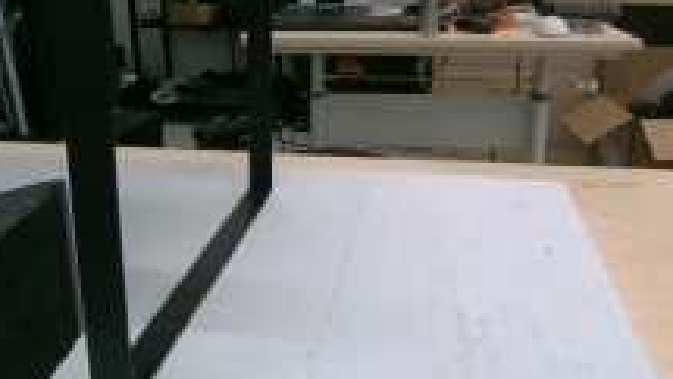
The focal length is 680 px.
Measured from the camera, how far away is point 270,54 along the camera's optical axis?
0.398m

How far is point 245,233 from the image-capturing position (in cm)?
36.7

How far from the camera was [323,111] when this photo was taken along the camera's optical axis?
70.51 inches

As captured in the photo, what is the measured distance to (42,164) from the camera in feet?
1.546

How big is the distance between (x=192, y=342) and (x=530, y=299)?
14.4 cm

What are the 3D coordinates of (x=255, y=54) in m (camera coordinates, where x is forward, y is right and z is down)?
(0.397, -0.048, -0.079)

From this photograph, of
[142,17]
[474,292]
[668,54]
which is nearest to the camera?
[474,292]

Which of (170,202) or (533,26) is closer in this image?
(170,202)

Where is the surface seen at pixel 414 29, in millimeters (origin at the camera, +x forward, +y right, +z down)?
(1449, 168, -344)

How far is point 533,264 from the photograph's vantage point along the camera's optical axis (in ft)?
1.075

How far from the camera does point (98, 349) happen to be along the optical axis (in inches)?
8.84

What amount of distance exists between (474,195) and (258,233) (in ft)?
0.444

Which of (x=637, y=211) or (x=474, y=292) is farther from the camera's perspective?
(x=637, y=211)

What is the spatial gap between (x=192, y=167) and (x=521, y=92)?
5.882ft

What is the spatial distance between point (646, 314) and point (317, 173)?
8.57 inches

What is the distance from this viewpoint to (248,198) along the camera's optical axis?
411 mm

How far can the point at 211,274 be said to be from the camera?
31.9 cm

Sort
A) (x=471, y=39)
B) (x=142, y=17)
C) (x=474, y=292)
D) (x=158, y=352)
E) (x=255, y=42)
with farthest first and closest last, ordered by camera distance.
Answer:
(x=142, y=17)
(x=471, y=39)
(x=255, y=42)
(x=474, y=292)
(x=158, y=352)

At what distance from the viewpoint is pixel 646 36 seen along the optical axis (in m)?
2.367

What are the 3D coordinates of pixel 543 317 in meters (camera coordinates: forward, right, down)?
(0.283, 0.085, 0.053)

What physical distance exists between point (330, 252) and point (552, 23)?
1.156 meters

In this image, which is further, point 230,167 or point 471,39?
point 471,39

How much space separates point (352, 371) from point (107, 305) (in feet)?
0.293
